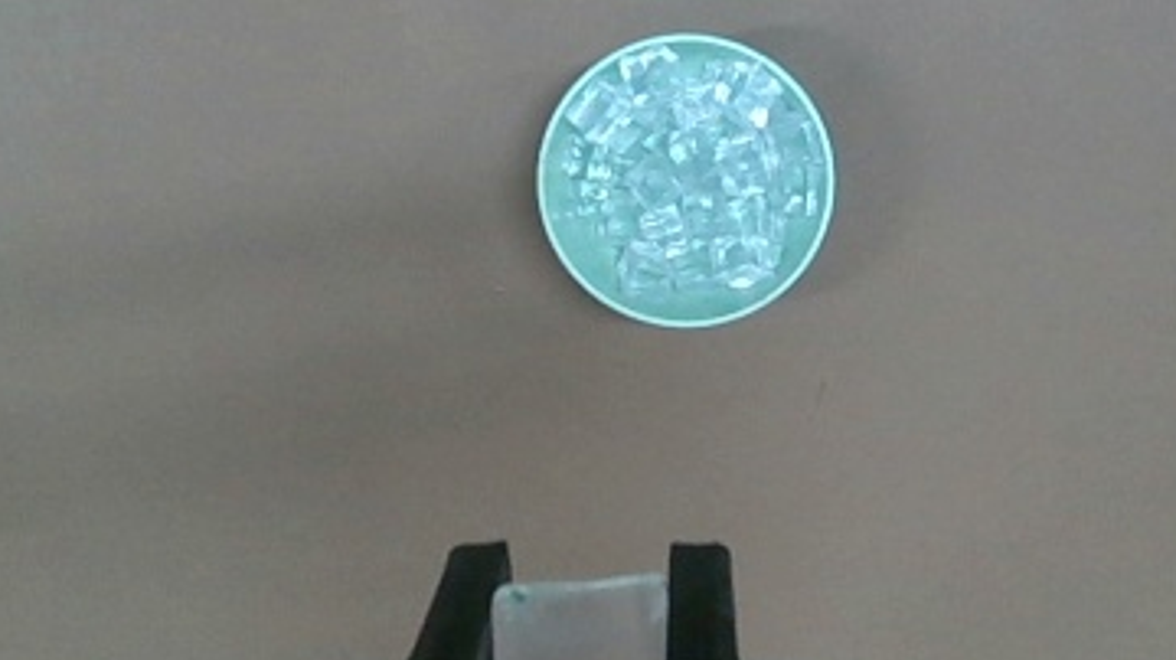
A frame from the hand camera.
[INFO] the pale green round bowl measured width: 13 centimeters
